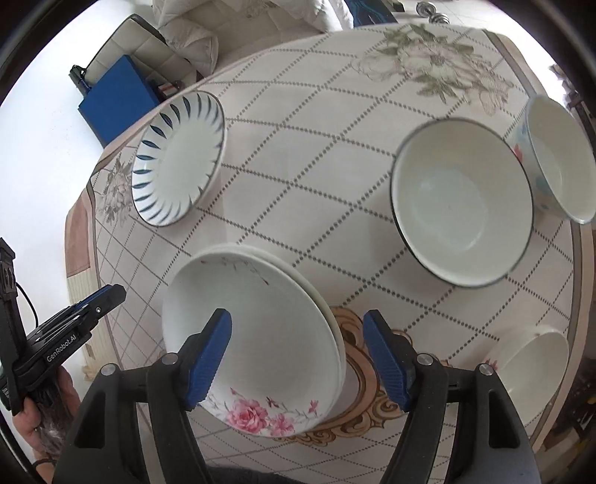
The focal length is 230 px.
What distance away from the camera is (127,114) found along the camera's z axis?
0.562 m

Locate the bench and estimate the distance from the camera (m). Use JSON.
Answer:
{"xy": [298, 156], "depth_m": 0.205}

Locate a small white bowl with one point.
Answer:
(533, 369)

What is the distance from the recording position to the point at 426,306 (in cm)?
17.4

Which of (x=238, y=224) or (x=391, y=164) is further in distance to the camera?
(x=238, y=224)

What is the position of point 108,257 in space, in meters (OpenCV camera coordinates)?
(-0.367, 0.008, 0.341)

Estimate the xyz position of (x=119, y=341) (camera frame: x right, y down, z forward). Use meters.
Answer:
(-0.369, 0.187, 0.350)

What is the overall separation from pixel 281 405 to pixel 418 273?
183 millimetres

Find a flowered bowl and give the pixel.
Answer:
(559,156)

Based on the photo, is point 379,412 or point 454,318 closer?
point 454,318

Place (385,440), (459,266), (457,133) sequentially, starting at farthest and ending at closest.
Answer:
1. (385,440)
2. (459,266)
3. (457,133)

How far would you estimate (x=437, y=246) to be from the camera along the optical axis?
169mm

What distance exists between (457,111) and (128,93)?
95.4 centimetres

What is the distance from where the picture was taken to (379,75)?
0.171m

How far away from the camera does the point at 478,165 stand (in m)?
0.146

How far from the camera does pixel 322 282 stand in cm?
20.4

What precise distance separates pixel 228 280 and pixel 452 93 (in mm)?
290

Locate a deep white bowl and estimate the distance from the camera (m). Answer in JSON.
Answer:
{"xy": [462, 203], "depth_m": 0.158}

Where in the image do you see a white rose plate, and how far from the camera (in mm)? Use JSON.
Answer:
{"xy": [257, 335], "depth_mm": 205}

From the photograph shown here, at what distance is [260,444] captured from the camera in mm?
241

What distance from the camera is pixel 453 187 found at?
0.160m

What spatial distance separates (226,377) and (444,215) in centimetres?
27.3
